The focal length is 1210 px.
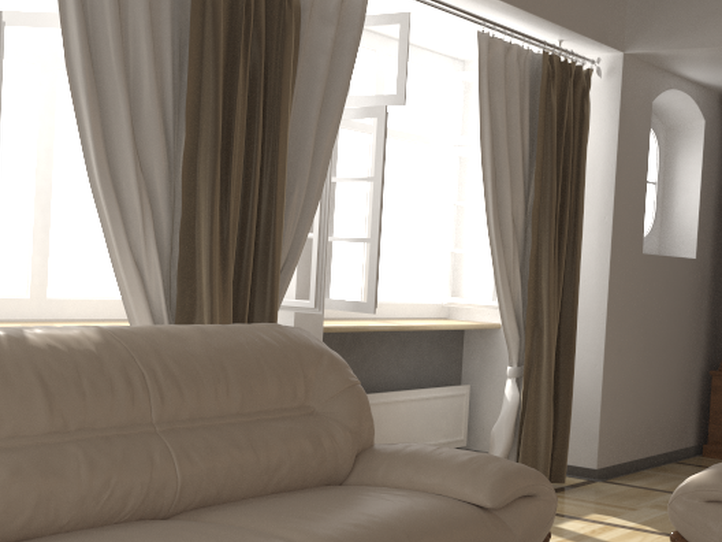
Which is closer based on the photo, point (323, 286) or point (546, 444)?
point (323, 286)

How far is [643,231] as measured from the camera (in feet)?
22.2

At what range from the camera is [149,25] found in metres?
4.00

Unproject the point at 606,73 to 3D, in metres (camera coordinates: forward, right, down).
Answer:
(6.50, 1.32, -1.06)

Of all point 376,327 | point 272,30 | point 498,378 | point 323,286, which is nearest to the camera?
point 272,30

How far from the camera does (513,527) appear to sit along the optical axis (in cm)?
333

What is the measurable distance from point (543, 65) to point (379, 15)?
0.94m

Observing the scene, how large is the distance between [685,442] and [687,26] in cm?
266

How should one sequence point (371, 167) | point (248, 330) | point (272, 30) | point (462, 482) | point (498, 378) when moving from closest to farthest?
point (462, 482) < point (248, 330) < point (272, 30) < point (371, 167) < point (498, 378)

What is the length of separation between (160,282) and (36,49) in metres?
1.21

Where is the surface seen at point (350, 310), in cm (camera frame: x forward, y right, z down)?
(545, -4, 18)

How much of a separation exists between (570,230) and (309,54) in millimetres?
2144

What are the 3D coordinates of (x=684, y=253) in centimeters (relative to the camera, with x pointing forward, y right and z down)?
(746, 202, -11)

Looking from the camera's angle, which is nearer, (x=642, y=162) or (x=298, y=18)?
(x=298, y=18)

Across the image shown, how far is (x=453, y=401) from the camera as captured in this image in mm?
6738

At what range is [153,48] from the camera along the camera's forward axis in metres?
4.03

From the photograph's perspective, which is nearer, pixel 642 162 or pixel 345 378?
pixel 345 378

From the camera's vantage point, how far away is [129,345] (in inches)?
124

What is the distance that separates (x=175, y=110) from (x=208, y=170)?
0.24m

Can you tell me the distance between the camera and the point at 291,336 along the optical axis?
3688 millimetres

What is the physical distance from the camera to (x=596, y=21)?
20.2ft

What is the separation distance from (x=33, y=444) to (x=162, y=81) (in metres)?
1.66

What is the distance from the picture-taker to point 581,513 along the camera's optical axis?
18.1 ft
